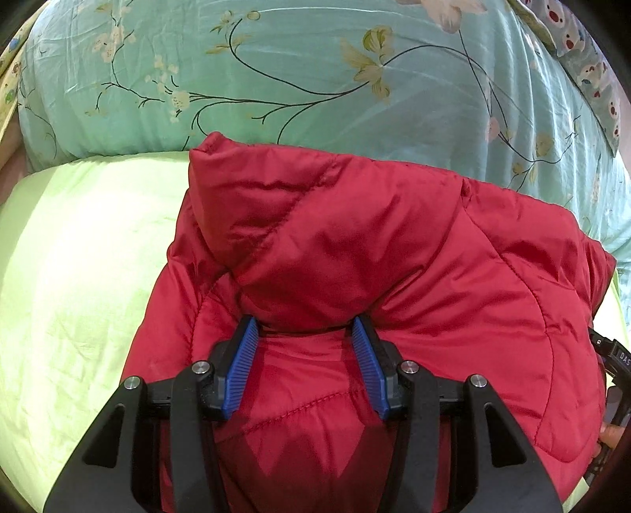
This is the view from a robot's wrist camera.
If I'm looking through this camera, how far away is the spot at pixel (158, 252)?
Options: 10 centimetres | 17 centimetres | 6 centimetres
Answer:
17 centimetres
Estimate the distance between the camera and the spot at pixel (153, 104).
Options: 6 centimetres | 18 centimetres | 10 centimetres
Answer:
18 centimetres
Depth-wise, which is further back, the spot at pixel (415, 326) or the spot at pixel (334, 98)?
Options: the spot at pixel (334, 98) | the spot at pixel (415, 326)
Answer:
the spot at pixel (334, 98)
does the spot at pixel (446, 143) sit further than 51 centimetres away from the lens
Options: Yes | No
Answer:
No
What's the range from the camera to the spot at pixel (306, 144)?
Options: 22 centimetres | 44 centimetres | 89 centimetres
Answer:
22 centimetres
